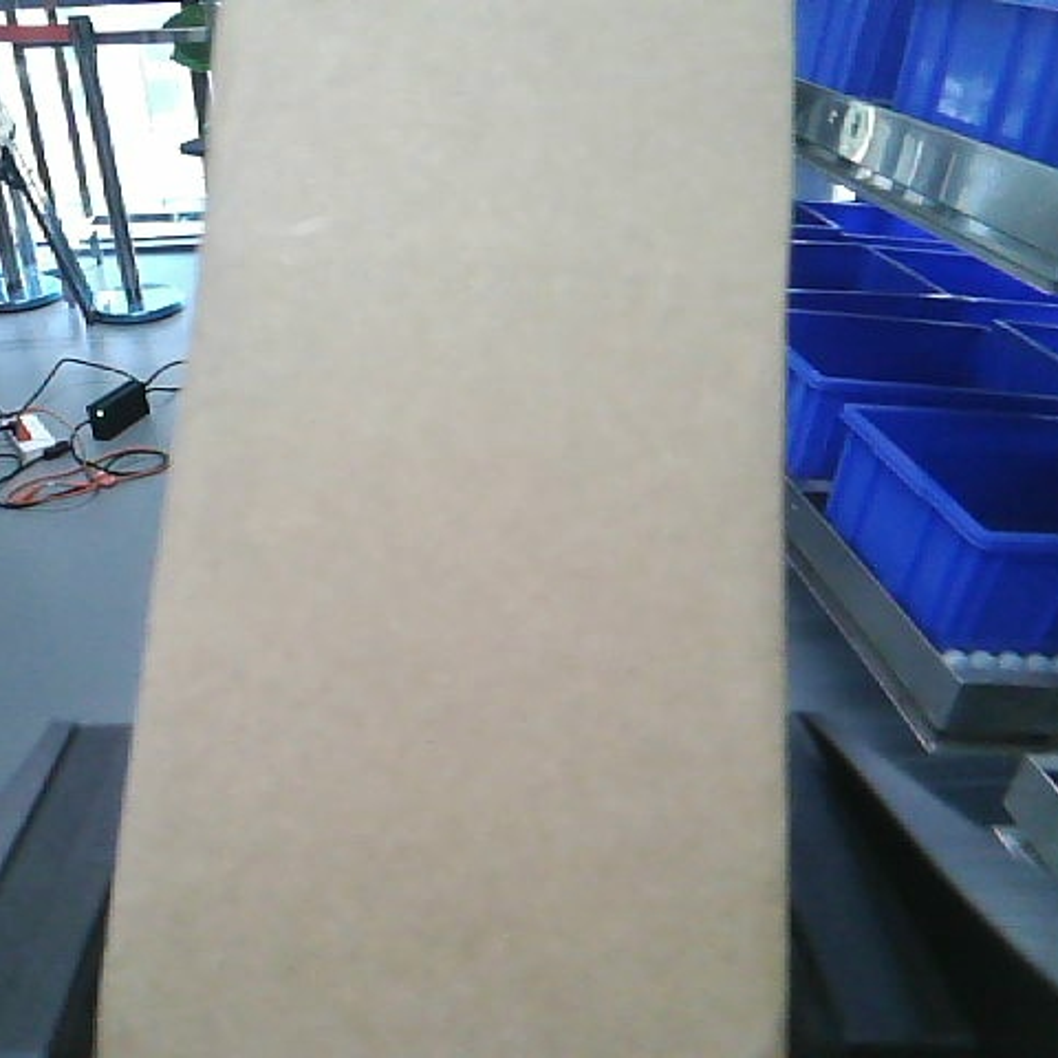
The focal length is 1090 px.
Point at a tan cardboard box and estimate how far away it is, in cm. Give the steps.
Pixel: (477, 554)
Opposite edges: (161, 526), (780, 531)
Span in pixels = sqrt((780 - 161)^2 + (531 - 526)^2) = 619 px
Real span ≈ 4.6 cm
Depth = focal length * real span / span in pixels = 1090 * 4.6 / 619 = 8.1 cm
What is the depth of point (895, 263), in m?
2.132
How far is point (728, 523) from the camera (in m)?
0.079
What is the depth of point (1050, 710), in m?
1.208
